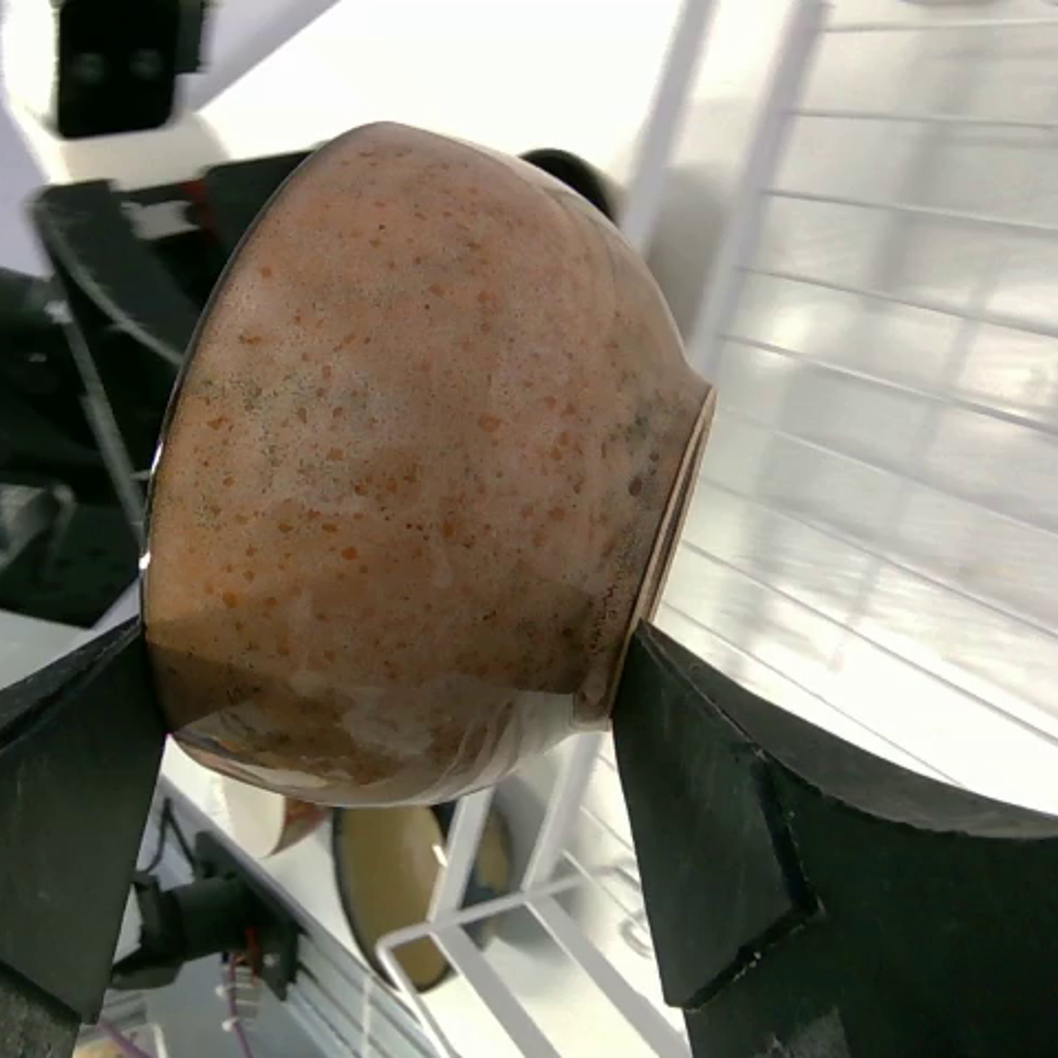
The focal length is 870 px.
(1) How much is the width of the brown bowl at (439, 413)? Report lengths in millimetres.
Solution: Maybe 77 millimetres.
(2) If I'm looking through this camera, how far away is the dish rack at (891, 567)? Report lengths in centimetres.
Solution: 31.7 centimetres, roughly.
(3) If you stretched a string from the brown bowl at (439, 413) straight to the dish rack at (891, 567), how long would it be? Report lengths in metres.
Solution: Somewhere around 0.267 metres.
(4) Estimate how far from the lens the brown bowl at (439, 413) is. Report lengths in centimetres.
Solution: 11.4 centimetres or so.
